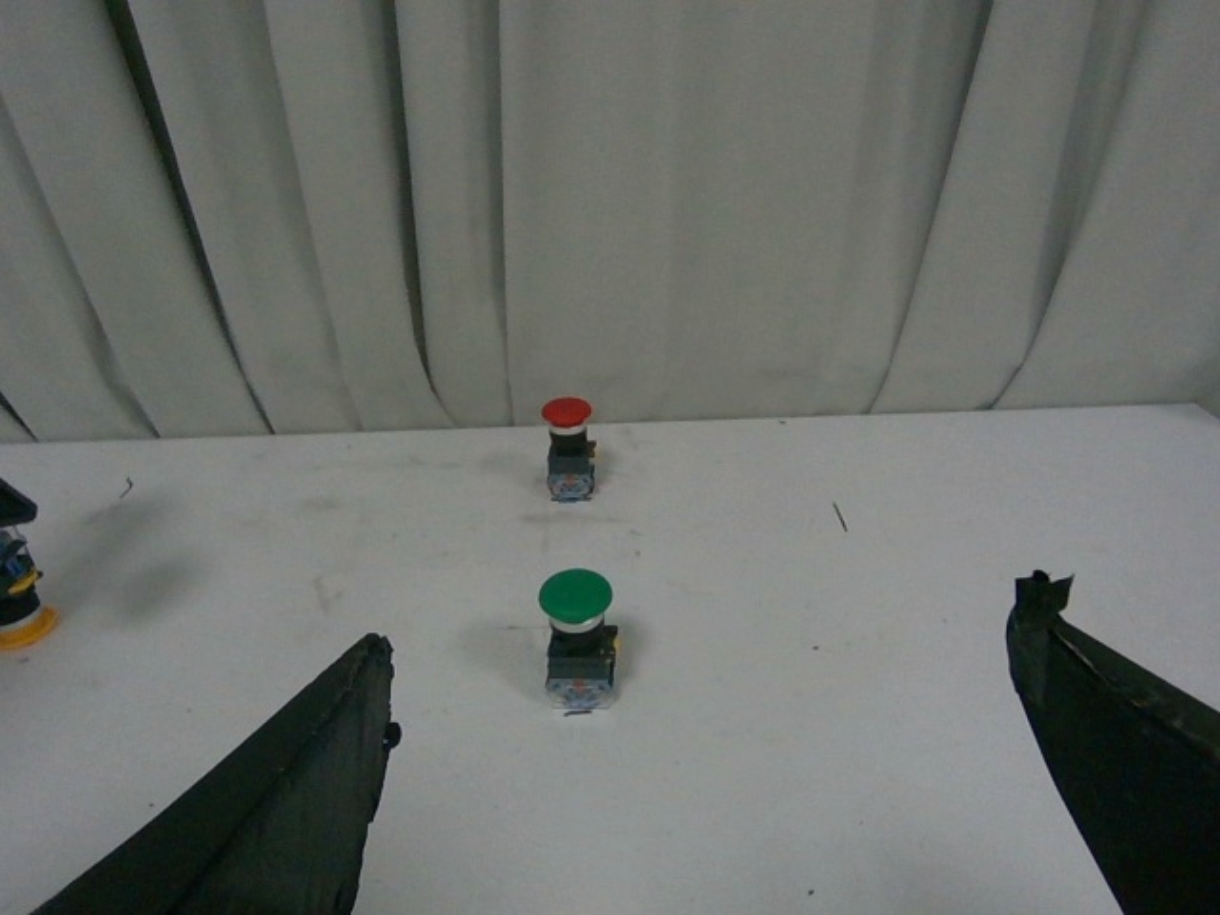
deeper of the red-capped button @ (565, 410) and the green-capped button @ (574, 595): red-capped button
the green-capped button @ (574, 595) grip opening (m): 0.036
